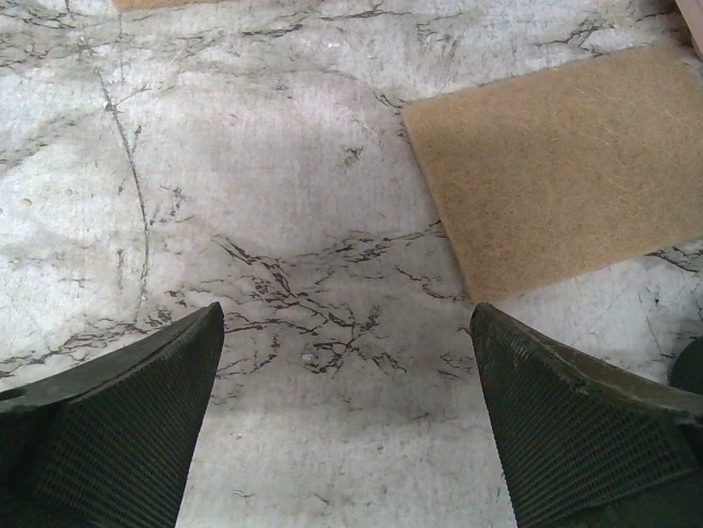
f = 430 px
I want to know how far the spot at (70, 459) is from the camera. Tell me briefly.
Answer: Roughly 6.8 centimeters.
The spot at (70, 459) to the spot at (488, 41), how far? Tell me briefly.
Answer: ~24.2 centimeters
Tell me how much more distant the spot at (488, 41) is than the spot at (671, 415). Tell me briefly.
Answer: 16.3 centimeters.
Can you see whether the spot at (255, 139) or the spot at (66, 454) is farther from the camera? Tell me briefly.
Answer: That's the spot at (255, 139).
